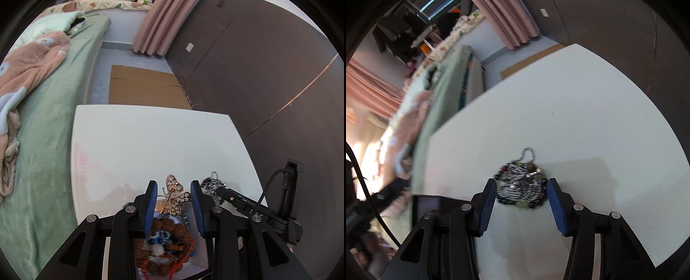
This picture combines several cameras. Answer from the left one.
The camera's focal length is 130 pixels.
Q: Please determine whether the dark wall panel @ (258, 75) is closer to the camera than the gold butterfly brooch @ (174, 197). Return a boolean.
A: False
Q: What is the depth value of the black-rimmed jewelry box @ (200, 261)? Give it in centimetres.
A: 14 centimetres
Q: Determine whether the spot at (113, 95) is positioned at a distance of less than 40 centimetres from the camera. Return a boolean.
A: False
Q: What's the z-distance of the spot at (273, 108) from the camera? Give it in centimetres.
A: 52 centimetres
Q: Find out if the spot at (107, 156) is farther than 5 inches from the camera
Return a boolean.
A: True
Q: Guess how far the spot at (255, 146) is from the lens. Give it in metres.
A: 0.65 metres
